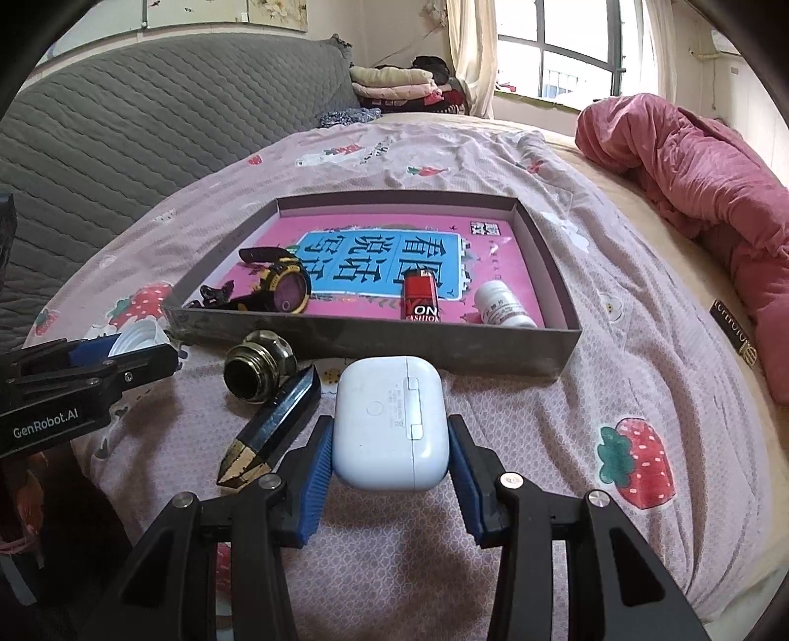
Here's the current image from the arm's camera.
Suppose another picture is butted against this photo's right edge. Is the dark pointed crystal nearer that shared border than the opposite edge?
No.
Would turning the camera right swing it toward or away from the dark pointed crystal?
Away from.
